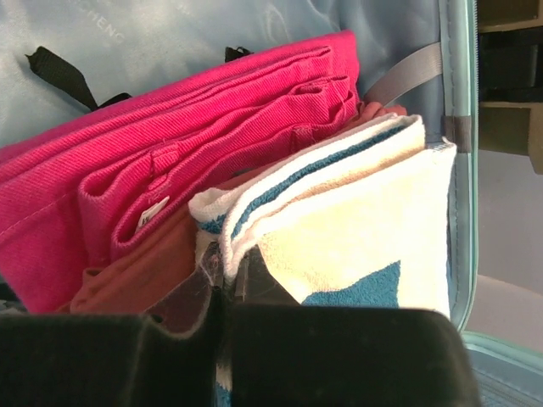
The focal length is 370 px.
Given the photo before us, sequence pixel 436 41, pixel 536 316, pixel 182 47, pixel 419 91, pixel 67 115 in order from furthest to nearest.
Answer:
pixel 536 316, pixel 419 91, pixel 436 41, pixel 182 47, pixel 67 115

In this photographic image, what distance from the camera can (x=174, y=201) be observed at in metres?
0.159

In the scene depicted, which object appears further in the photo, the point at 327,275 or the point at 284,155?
the point at 284,155

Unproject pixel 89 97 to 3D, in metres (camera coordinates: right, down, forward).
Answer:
(-0.103, -0.060, 0.202)

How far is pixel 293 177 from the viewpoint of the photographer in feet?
0.532

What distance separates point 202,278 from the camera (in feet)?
0.331

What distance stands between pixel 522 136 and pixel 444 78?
7.8cm

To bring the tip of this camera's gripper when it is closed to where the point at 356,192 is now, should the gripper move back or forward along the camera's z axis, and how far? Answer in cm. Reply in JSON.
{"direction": "forward", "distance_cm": 2.8}

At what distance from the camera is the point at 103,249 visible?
0.145 metres

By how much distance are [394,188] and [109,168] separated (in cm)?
13.6

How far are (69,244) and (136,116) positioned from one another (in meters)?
0.062

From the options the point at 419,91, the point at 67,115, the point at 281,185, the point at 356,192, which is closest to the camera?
the point at 281,185

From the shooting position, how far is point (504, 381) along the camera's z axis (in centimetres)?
36.5

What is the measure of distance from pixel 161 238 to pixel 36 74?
4.74 inches

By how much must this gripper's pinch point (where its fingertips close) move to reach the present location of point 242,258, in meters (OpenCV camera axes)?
(0.005, -0.001, -0.027)

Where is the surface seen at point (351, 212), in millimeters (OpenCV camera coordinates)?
(38, 4, 177)

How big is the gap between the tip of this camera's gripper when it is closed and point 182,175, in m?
0.043

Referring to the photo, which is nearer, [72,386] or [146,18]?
[72,386]

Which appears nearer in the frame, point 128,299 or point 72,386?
point 72,386

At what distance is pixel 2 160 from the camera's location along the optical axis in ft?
0.440

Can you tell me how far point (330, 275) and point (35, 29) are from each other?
0.659 feet

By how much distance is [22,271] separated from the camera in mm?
138

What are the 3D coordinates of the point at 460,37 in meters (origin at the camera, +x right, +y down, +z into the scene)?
(0.132, -0.116, 0.262)

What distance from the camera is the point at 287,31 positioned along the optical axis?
0.294 meters

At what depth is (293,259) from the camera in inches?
6.33

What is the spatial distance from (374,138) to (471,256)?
0.221 metres

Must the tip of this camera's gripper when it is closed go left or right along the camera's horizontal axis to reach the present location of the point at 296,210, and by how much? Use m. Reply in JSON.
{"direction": "right", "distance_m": 0.025}
